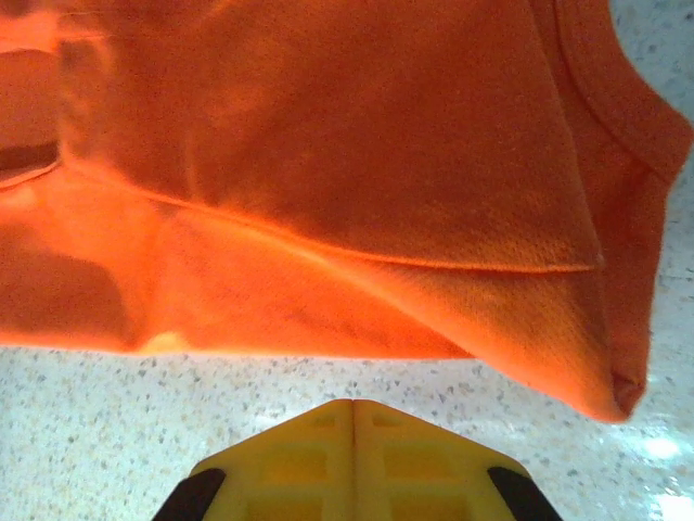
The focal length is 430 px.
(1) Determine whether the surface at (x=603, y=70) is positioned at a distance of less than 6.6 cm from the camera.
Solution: No
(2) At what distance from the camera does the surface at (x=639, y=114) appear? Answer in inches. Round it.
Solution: Its depth is about 5 in.
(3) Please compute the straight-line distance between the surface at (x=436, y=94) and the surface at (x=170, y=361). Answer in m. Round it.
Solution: ~0.16 m
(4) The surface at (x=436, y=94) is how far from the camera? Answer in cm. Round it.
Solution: It's roughly 12 cm from the lens.
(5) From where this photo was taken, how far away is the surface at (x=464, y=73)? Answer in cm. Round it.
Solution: 12 cm, roughly.
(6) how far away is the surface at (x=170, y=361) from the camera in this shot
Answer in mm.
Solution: The surface at (x=170, y=361) sits about 194 mm away.
